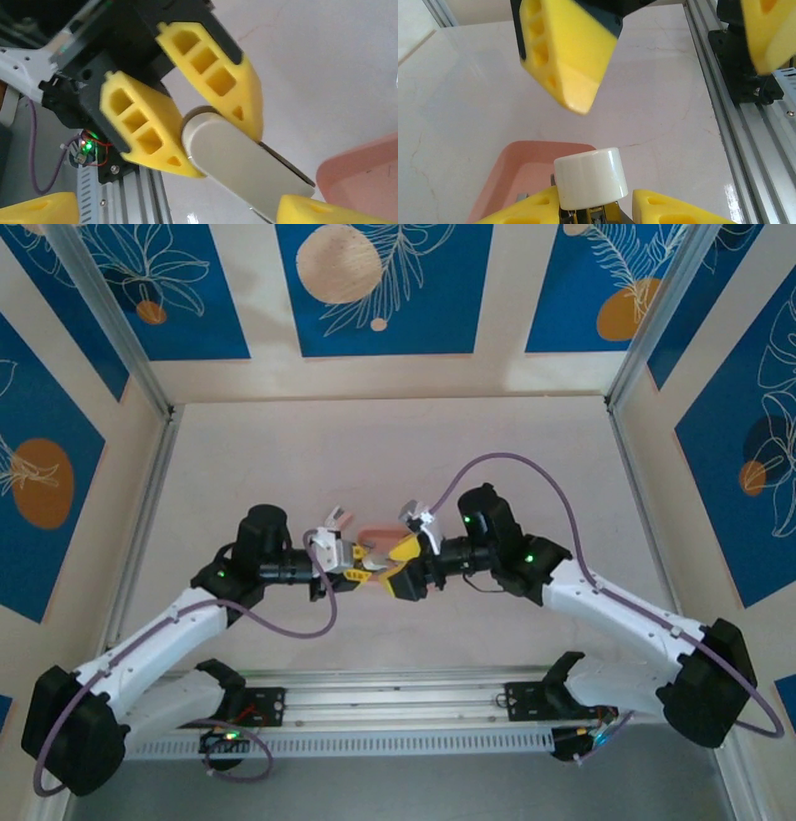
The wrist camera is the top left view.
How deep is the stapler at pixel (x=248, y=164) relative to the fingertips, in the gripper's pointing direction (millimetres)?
around 19mm

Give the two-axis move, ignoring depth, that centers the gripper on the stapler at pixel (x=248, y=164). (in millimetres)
28mm to the right and 3mm up

